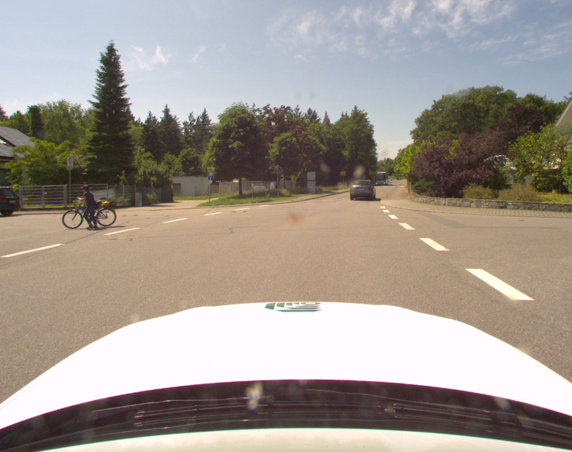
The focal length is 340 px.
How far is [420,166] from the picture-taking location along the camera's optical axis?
22.9 m

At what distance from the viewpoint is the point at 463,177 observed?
20.0m

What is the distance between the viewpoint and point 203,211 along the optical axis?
1818 cm

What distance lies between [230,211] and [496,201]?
1316cm

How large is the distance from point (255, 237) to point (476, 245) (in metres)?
5.20

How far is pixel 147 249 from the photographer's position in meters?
7.88

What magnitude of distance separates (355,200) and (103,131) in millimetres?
21565

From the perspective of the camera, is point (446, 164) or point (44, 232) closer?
point (44, 232)

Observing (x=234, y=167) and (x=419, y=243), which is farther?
(x=234, y=167)

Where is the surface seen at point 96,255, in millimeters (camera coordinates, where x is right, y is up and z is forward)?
(-4042, -589, 7462)

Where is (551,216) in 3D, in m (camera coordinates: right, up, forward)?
(10.40, 0.41, 13.40)

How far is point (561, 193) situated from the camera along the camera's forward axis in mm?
19311

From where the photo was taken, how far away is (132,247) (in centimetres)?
828

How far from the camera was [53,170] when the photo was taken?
26.4m

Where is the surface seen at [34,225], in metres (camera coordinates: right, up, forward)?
(-10.02, 0.08, 13.71)

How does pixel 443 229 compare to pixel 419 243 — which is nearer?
pixel 419 243

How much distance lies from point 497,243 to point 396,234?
7.52ft

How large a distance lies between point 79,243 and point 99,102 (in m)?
22.5

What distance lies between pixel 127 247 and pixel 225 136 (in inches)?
1027

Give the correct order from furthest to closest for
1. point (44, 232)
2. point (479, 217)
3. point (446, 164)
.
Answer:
1. point (446, 164)
2. point (479, 217)
3. point (44, 232)

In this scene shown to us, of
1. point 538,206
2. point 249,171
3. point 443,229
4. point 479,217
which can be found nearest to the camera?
point 443,229

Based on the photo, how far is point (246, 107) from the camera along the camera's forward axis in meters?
33.2

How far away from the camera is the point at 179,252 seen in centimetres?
745
